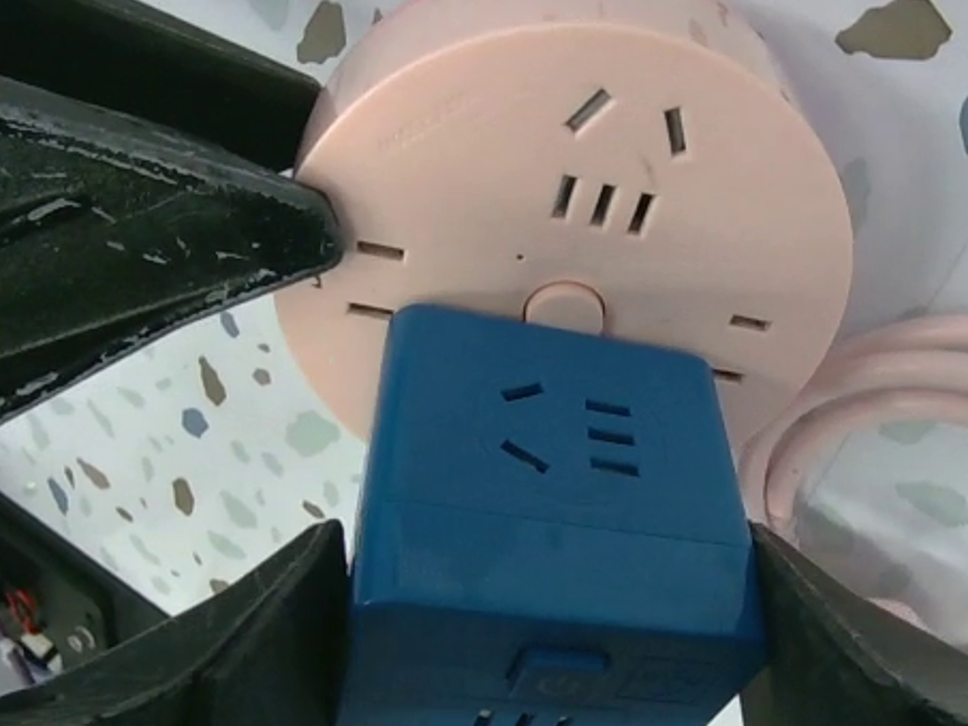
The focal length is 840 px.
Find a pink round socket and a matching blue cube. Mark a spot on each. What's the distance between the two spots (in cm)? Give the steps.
Pink round socket: at (556, 122), depth ≈ 12.2 cm
Matching blue cube: at (556, 611), depth ≈ 11.0 cm
Offset across the image ≈ 6.9 cm
Depth offset = 12.2 - 11.0 = 1.2 cm
Distance = √(offset across the image² + depth offset²) = √(6.9² + 1.2²) = 7.0 cm
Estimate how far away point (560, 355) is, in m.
0.142
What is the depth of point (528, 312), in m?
0.145
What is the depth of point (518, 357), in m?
0.139
